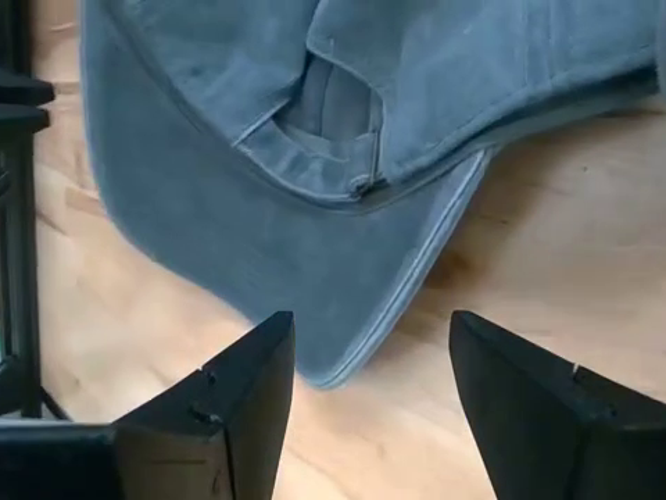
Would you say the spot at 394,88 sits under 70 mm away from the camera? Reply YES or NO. NO
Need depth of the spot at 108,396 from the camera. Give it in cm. About 38.4 cm
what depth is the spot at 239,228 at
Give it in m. About 0.215 m
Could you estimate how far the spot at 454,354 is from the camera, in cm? About 10.1 cm
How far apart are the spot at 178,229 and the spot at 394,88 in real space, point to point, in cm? About 12.6 cm
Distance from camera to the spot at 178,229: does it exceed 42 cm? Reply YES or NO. NO
